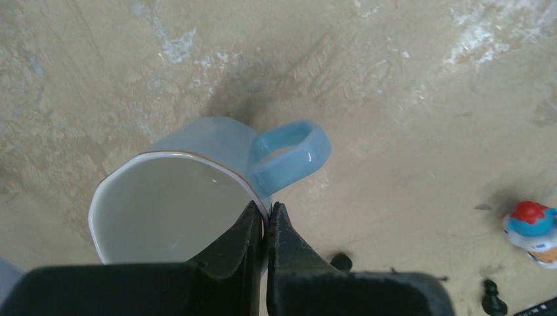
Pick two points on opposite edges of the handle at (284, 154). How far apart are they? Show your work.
True span ≈ 3.8 cm
Opposite edges: (253, 171), (325, 133)
Span in pixels = √((325 − 253)² + (171 − 133)²) = 81 px
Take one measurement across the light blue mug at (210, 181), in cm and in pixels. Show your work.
True span ≈ 11.8 cm
Opposite edges: (91, 231), (325, 134)
Span in pixels = √((325 − 91)² + (231 − 134)²) = 253 px
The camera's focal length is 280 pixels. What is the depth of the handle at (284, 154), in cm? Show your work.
Depth = focal length × true span / span in pixels = 280 × 3.8 / 81 = 13.1 cm
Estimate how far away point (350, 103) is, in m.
0.22
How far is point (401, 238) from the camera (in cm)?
26.8
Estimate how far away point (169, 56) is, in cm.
21.7
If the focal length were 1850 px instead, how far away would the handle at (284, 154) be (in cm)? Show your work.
Depth = focal length × true span / span in pixels = 1850 × 3.8 / 81 = 86.8 cm
